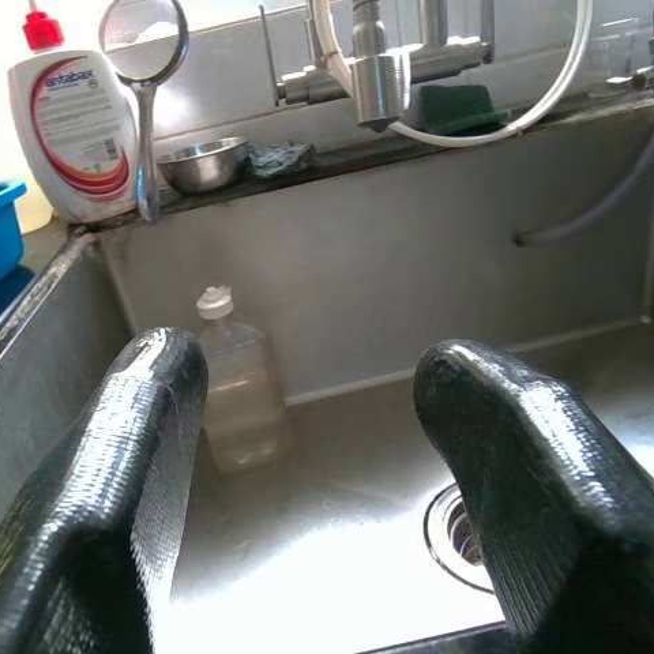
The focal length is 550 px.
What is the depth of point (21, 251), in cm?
38.3
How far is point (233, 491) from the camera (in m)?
0.496
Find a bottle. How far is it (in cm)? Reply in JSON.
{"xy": [247, 429], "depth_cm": 50.5}
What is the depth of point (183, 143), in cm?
49.8
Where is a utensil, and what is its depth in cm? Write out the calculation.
Pixel: (209, 166)
Endpoints: (166, 178), (249, 154)
Apparent size = sqrt((249 - 166)^2 + (178 - 154)^2) = 86 px
Real size ≈ 7.7 cm
Distance from the camera = focal length * real size / apparent size = 550 * 7.7 / 86 = 49.2 cm
